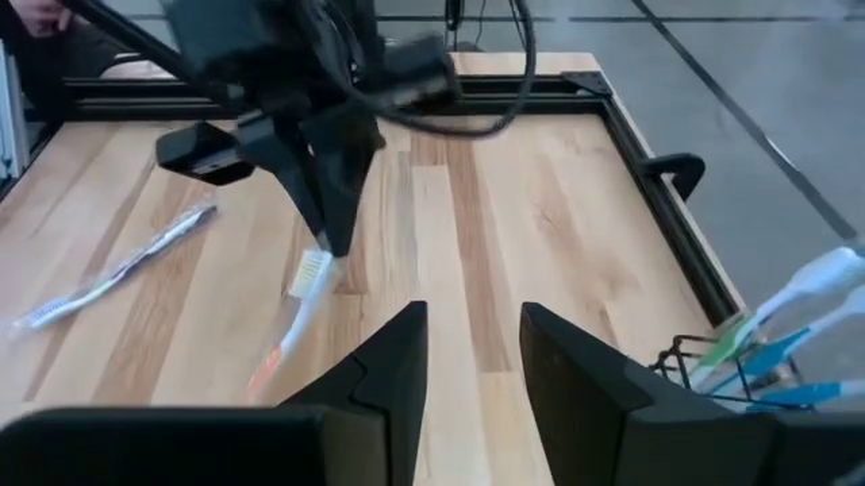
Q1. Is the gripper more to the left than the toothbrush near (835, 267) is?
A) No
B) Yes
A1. B) Yes

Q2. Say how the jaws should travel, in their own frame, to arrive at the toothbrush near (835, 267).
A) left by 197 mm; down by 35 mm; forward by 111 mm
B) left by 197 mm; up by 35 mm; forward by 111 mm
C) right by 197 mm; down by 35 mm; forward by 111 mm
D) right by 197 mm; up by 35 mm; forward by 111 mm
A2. C) right by 197 mm; down by 35 mm; forward by 111 mm

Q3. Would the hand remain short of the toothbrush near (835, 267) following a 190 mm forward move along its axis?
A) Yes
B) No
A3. B) No

